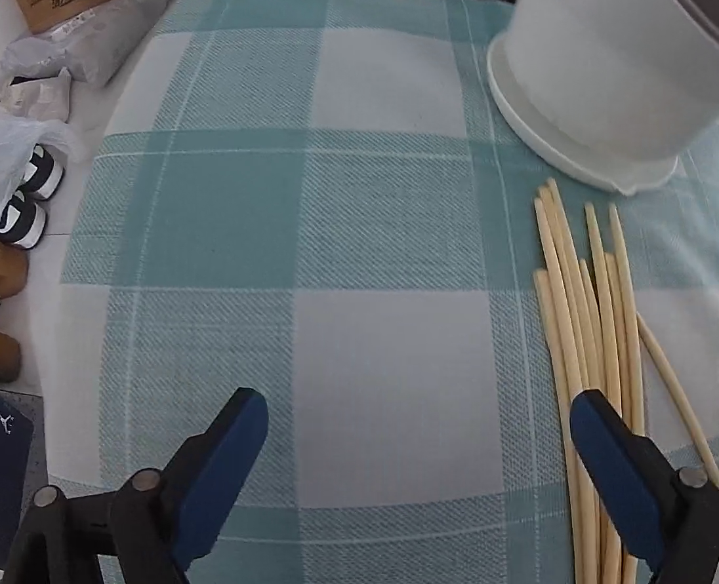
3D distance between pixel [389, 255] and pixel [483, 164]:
6 cm
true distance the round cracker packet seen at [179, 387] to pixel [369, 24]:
not visible
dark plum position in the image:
can't see any dark plum
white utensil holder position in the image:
[634, 37]
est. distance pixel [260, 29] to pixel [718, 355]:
29 cm
